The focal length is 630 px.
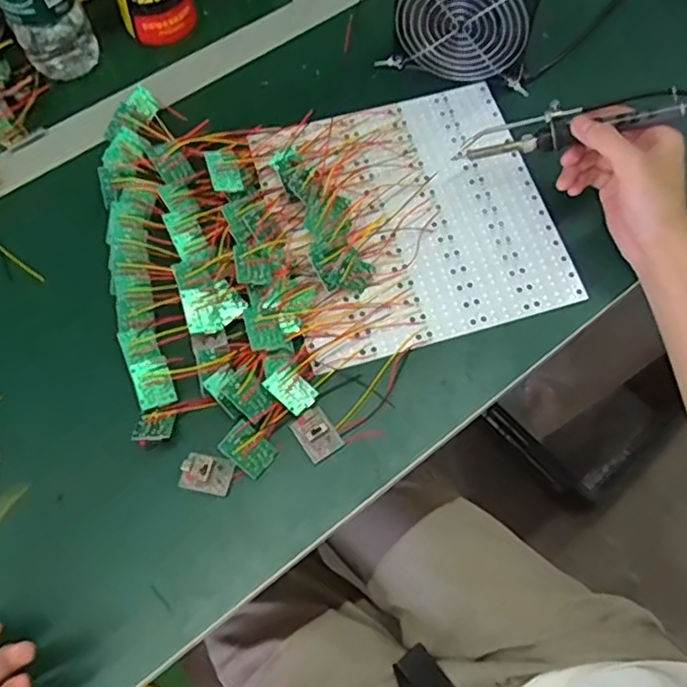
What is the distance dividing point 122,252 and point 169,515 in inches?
8.19

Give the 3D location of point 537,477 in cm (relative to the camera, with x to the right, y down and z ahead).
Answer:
(36.3, 25.1, 116.0)

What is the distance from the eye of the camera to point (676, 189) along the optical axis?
18.10 inches

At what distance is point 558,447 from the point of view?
4.092 ft

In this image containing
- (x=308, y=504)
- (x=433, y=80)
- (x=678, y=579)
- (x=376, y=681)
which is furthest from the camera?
(x=678, y=579)

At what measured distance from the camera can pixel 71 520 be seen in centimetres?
45.7

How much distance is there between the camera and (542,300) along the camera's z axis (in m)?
0.504

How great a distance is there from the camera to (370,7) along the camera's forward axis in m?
0.649

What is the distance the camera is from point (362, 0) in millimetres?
645

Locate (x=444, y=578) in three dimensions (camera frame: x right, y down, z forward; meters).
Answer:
(0.086, 0.200, 0.532)

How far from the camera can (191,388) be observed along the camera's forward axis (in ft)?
1.573

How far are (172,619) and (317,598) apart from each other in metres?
0.200

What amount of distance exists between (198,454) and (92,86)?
385mm

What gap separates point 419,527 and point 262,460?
180 mm

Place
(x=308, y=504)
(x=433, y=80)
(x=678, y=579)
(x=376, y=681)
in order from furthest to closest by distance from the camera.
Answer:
1. (x=678, y=579)
2. (x=433, y=80)
3. (x=376, y=681)
4. (x=308, y=504)

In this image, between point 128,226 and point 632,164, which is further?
point 128,226

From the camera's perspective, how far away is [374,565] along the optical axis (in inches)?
23.28

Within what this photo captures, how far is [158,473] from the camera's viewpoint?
46.8 cm

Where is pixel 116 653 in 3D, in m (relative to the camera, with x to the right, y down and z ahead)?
(-0.146, 0.200, 0.419)

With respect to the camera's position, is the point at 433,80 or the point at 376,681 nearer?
the point at 376,681

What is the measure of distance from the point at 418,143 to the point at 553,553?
874mm

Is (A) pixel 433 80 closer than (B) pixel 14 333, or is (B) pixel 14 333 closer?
(B) pixel 14 333

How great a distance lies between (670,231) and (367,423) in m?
0.269
